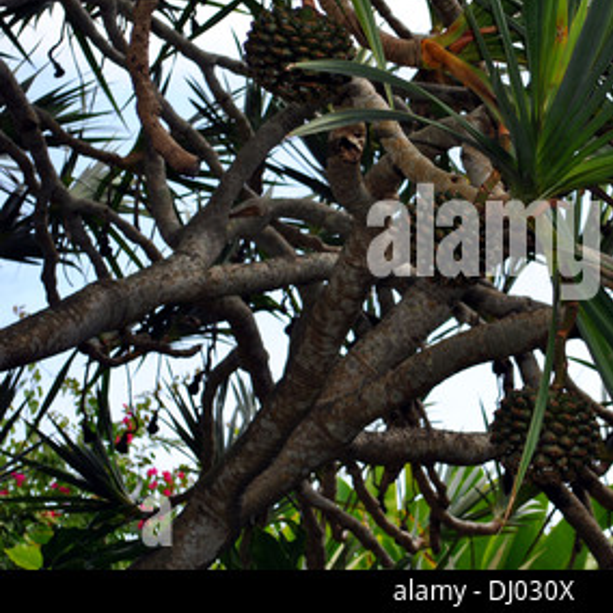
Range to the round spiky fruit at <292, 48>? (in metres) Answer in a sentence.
Seen from the camera, the round spiky fruit at <292, 48> lies at a depth of 2.46 m.

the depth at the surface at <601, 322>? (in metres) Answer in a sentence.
The camera depth at the surface at <601, 322> is 2.08 m.

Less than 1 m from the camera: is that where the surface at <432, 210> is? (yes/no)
No

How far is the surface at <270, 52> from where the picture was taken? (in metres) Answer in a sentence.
The depth of the surface at <270, 52> is 2.45 m.

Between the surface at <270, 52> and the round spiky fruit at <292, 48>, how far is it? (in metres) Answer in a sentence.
The Euclidean distance from the round spiky fruit at <292, 48> to the surface at <270, 52> measures 0.03 m.

